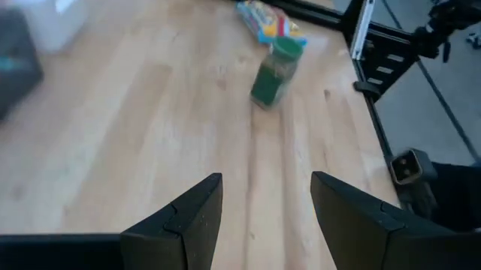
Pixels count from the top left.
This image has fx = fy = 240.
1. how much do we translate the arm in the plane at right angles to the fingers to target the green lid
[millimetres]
49 mm to the right and 53 mm up.
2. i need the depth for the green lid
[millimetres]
About 319 mm from the camera.
